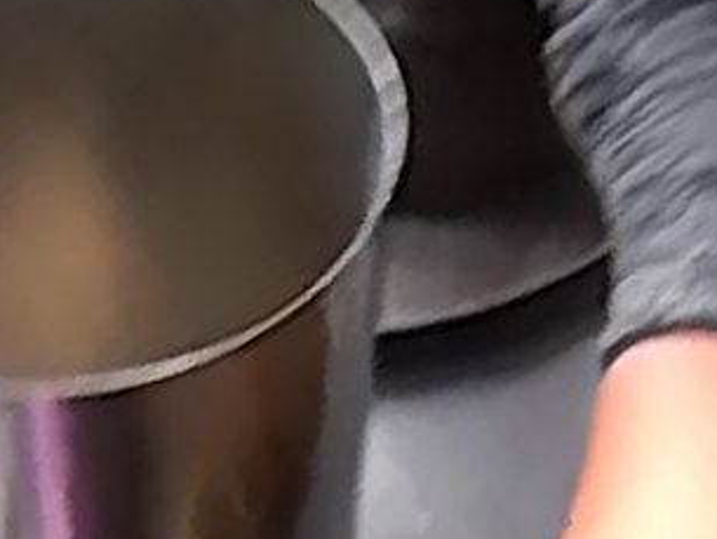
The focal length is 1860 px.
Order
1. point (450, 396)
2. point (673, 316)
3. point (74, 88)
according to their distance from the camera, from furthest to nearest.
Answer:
1. point (450, 396)
2. point (74, 88)
3. point (673, 316)

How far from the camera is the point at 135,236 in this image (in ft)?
1.291

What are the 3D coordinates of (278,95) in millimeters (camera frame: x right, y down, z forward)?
(-17, -36, 386)

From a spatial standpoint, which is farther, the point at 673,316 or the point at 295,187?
the point at 295,187

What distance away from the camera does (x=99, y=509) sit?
0.390 meters

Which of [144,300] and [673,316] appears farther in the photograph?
[144,300]

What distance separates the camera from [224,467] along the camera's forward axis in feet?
1.304

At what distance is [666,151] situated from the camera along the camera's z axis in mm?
340

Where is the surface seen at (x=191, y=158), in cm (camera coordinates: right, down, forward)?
(-3.5, -2.3, 39.0)

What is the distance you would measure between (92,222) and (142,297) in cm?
2.0

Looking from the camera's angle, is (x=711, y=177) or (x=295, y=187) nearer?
(x=711, y=177)

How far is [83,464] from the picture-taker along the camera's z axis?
38.5 cm

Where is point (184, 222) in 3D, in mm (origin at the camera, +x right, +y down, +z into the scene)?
(-37, -10, 394)

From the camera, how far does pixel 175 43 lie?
1.248 ft

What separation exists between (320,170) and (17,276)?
0.068 meters

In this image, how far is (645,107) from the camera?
34.4 cm

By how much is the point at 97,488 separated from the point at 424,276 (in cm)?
15.2

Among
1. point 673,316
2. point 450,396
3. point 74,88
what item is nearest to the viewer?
point 673,316

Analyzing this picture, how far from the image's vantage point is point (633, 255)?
0.348 meters

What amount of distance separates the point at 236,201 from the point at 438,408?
113 mm

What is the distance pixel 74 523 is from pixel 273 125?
0.306ft

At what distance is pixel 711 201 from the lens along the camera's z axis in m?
0.333

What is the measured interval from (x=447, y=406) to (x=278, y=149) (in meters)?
0.119
